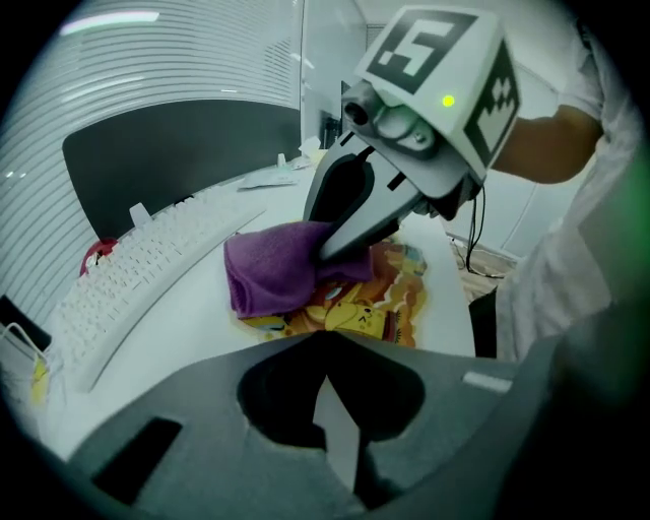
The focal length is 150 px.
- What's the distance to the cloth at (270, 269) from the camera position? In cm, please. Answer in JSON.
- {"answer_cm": 12.4}
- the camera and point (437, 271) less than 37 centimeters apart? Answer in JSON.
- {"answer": true}
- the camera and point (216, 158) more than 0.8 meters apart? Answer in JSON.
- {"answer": false}
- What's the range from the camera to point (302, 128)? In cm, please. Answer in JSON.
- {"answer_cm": 63.4}
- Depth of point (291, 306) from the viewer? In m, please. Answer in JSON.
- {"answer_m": 0.123}
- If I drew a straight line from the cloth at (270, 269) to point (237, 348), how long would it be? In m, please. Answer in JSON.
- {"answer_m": 0.071}
